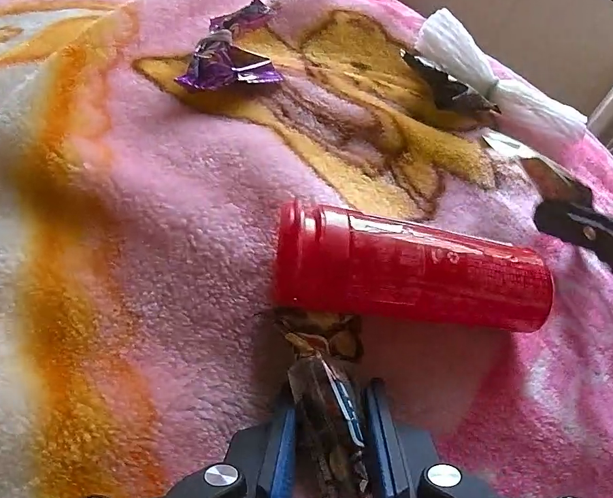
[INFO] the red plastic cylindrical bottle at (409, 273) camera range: 0.12m
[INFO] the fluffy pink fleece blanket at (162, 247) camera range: 0.13m
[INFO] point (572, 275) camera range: 0.19m
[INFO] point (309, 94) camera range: 0.21m
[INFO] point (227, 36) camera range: 0.19m
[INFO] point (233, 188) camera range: 0.15m
